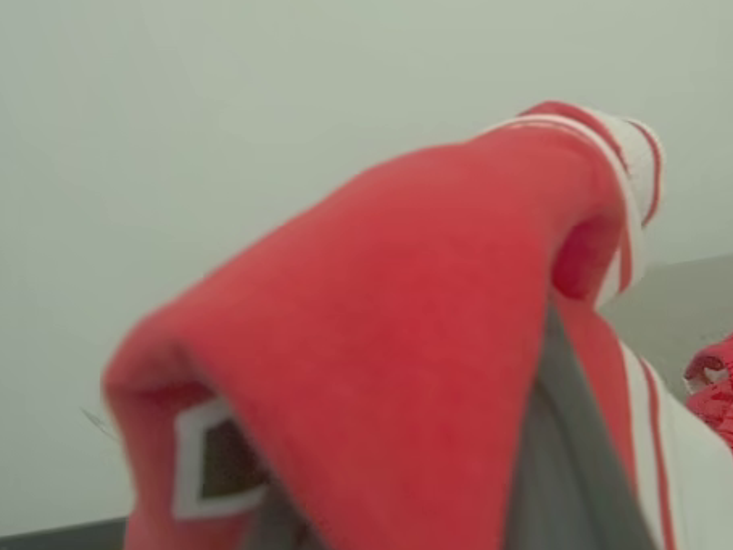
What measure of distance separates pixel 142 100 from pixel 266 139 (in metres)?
0.14

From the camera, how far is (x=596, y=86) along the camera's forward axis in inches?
33.10

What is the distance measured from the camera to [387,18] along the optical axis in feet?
2.75

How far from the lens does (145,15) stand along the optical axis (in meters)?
0.85

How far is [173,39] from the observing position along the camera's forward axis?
33.65 inches

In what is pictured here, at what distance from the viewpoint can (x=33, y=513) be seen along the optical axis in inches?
42.29

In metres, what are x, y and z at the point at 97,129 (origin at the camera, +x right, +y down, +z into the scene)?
(-0.296, -0.161, 0.891)

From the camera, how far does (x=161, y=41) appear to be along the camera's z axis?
2.806ft

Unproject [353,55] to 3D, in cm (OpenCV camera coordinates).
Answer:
(-1.3, -23.7, 85.2)

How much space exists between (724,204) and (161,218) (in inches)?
25.50

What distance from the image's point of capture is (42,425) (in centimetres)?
102.7

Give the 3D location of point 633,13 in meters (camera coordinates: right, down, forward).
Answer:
(0.285, -0.278, 0.823)

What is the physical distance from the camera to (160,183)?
0.91 meters

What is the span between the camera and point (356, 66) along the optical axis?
857 mm

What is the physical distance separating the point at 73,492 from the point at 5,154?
44.7cm
